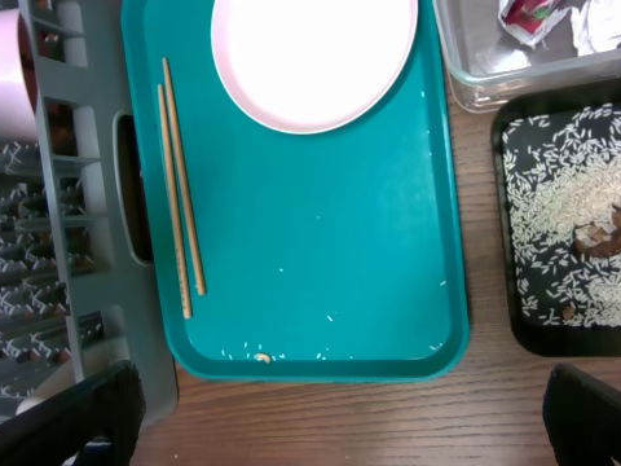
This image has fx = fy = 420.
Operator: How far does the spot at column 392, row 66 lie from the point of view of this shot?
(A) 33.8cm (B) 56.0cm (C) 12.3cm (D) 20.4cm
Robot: A
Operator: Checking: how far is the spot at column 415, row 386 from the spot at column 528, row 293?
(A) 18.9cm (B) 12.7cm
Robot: B
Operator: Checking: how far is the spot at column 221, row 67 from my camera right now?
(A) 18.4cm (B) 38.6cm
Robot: B
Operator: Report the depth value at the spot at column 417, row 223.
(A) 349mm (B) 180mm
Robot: A
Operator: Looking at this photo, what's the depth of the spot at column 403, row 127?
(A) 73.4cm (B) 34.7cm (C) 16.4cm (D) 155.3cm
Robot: B
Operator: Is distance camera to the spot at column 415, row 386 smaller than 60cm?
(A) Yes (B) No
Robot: A
